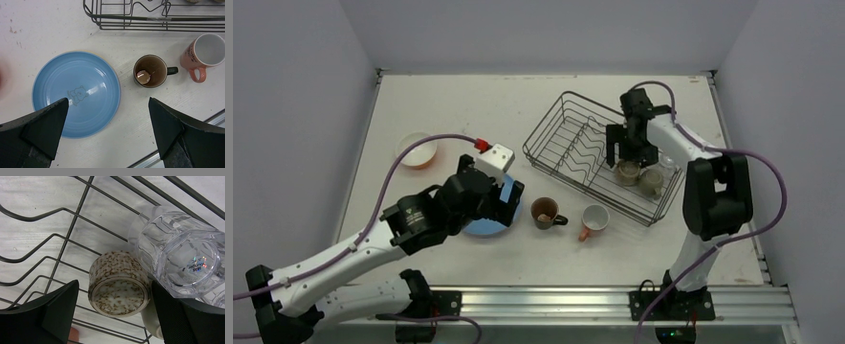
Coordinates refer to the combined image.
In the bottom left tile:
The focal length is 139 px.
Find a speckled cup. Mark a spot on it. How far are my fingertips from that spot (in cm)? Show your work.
Where the fingertips would meet: pixel (113, 278), depth ≈ 14.9 cm
Speckled cup: pixel (117, 287), depth ≈ 13.4 cm
Forward = object depth − fingertip depth = 13.4 − 14.9 = -1.5 cm
Right of the fingertips ≈ 0.4 cm
Down from the fingertips ≈ 0.7 cm
Straight-line distance = √(forward² + right² + down²) = √((-1.5)² + 0.4² + 0.7²) = 1.7 cm
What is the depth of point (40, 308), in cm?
7.6
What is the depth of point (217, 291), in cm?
11.3
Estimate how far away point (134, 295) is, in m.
0.139
